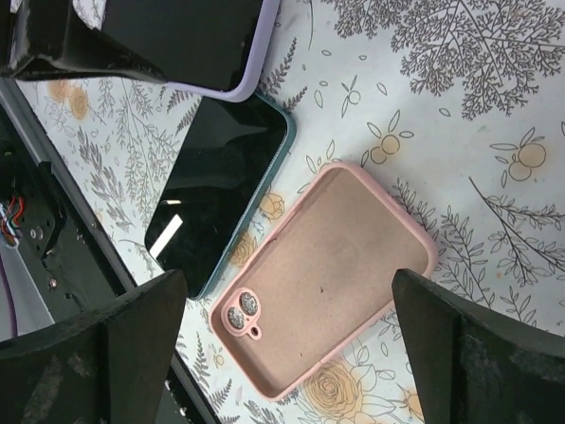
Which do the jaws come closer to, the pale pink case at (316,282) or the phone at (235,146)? pale pink case
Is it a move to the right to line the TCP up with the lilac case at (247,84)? No.
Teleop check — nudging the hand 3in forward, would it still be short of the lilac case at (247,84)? Yes.
